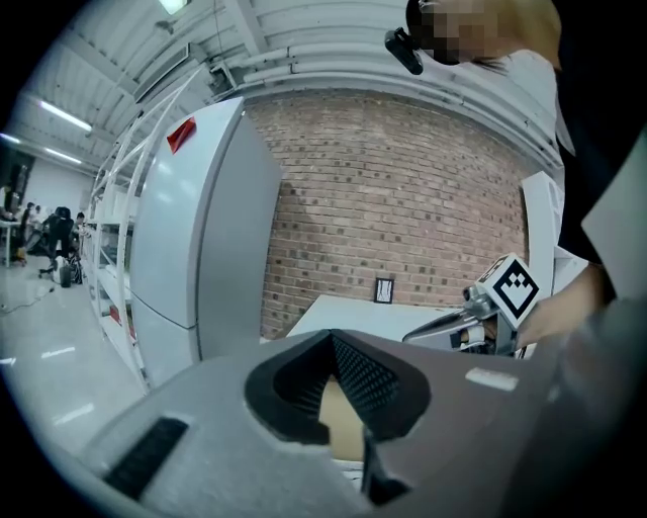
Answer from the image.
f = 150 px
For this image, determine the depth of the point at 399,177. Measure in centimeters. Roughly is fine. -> 89 centimeters
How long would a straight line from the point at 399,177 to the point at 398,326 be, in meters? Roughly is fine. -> 0.90 meters
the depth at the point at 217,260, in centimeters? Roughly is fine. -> 49 centimeters
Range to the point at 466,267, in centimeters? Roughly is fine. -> 83 centimeters
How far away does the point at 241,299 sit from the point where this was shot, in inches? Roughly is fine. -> 26 inches
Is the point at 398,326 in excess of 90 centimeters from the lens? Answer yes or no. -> no
